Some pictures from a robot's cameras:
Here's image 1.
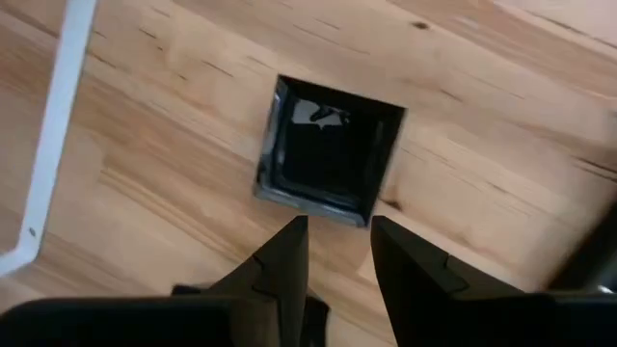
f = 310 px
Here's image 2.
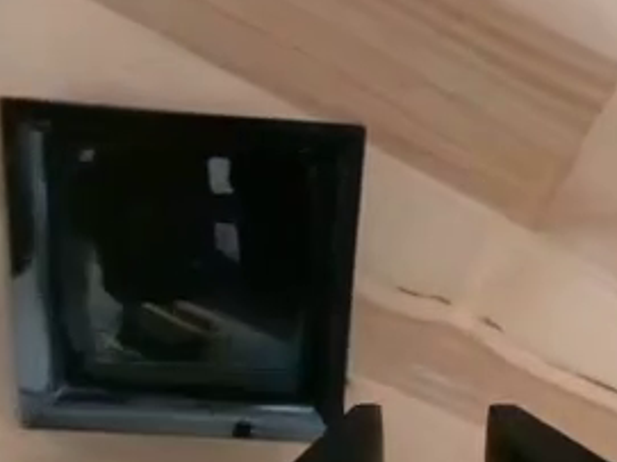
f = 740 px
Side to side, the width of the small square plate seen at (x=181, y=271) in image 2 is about 2.6 inches.
